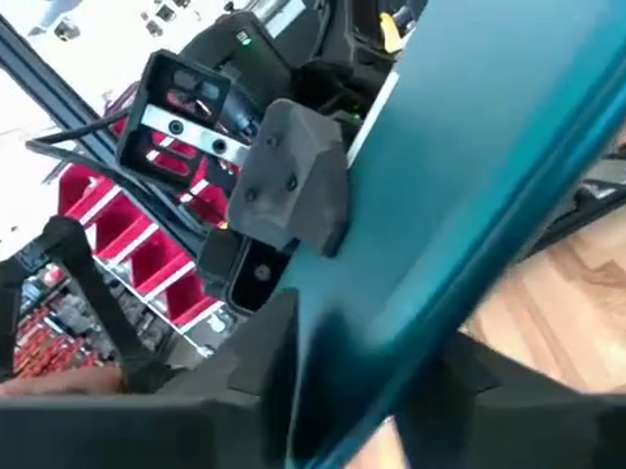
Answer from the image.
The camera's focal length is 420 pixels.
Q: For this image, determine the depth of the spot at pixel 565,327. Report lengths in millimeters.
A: That's 395 mm.
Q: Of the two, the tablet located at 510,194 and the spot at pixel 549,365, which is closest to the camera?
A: That's the tablet located at 510,194.
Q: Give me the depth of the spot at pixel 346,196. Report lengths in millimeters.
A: Maybe 126 mm.
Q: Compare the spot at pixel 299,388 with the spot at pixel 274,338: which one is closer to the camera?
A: The spot at pixel 274,338 is the nearer one.
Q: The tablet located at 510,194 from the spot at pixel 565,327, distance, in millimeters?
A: Estimated: 405 mm.
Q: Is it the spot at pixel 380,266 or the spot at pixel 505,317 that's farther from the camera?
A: That's the spot at pixel 505,317.
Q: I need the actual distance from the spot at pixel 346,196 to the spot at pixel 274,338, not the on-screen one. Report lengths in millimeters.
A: Straight line: 63 mm.
